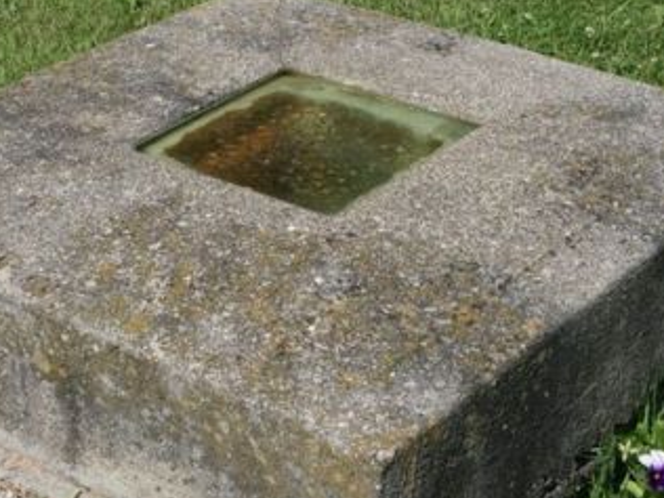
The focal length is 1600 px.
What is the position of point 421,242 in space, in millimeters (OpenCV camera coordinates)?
(182, -13, 3271)

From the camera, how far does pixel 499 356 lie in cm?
293

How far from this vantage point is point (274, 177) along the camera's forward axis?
3598 millimetres

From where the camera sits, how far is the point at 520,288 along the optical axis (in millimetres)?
3122

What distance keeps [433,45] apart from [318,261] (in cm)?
128

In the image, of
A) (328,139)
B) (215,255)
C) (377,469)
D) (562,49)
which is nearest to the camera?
(377,469)

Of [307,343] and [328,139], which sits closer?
[307,343]

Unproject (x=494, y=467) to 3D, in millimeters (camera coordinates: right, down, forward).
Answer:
(299, 401, 2963)

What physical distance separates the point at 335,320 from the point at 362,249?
26 cm

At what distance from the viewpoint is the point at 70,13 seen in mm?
5939

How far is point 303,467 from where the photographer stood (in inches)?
110

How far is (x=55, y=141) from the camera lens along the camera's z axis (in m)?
3.70

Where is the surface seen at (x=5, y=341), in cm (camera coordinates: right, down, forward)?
(-65, 18, 319)

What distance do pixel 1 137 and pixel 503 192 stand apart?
46.4 inches

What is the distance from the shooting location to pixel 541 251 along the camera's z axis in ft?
10.7

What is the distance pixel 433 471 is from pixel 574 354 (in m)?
0.46

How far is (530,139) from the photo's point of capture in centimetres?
370

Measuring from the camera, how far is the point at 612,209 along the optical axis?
11.2 feet

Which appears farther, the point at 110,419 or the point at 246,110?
the point at 246,110

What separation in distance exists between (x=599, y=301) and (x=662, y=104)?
95 centimetres

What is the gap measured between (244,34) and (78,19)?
1700 millimetres

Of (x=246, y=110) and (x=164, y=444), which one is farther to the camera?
(x=246, y=110)

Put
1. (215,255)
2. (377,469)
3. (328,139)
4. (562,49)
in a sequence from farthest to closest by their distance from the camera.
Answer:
1. (562,49)
2. (328,139)
3. (215,255)
4. (377,469)
